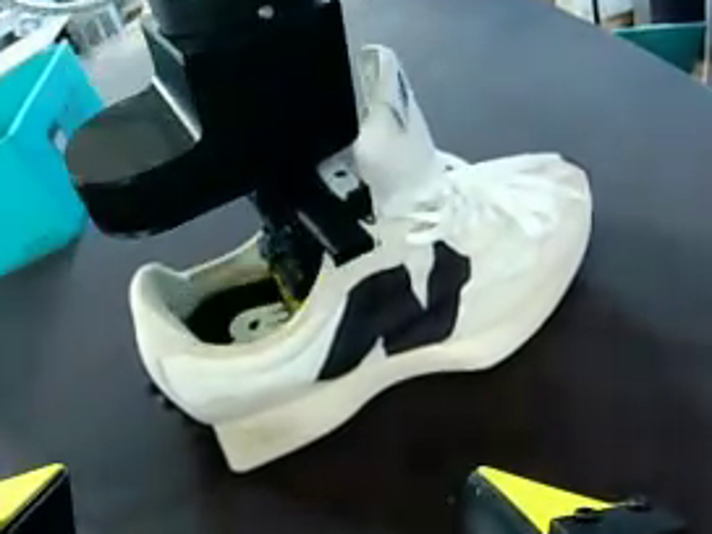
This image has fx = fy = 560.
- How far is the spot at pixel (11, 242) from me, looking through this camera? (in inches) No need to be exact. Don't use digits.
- Twenty inches.
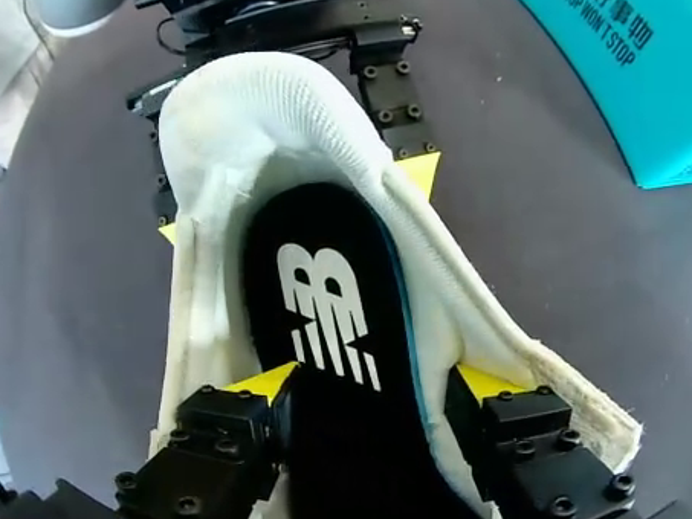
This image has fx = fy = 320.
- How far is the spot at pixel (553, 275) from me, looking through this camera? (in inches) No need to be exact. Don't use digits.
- Six inches.
